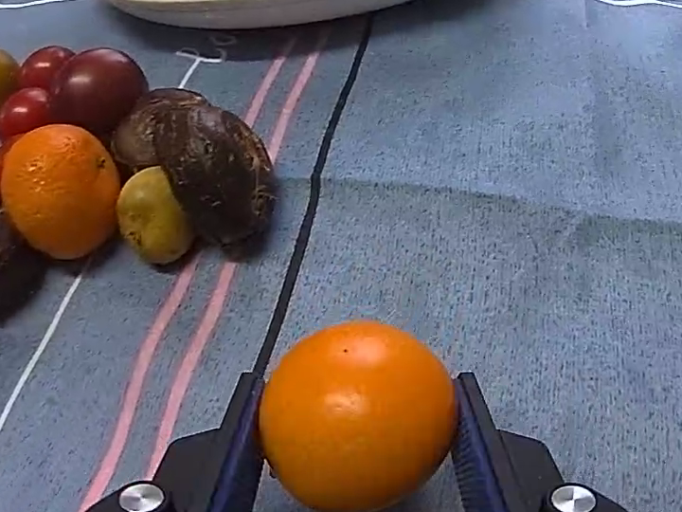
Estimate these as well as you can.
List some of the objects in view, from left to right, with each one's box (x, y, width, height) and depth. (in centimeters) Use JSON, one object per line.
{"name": "red cherry tomato", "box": [18, 46, 56, 44], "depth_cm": 22.5}
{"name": "brown shiitake mushroom", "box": [108, 88, 99, 84], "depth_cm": 19.0}
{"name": "brown shiitake mushroom", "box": [153, 102, 123, 145], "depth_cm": 15.7}

